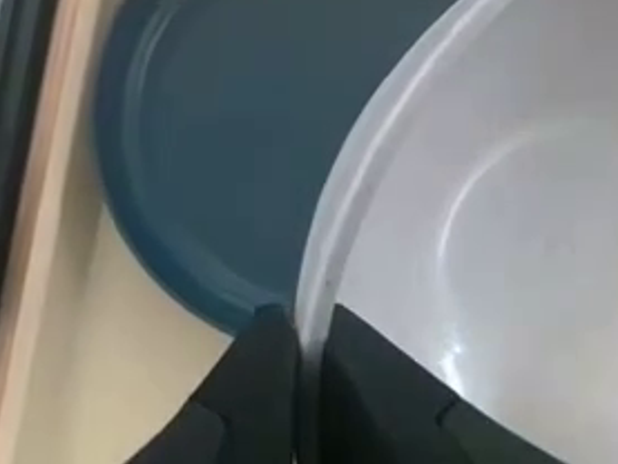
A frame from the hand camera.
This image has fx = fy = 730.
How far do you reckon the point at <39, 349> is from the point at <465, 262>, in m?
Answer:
Just about 0.230 m.
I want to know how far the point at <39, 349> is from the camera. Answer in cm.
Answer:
The camera is 30.5 cm from the point at <39, 349>.
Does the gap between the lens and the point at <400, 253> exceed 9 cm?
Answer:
Yes.
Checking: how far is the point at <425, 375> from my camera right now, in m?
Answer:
It's 0.084 m away.
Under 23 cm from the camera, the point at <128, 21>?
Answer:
No.
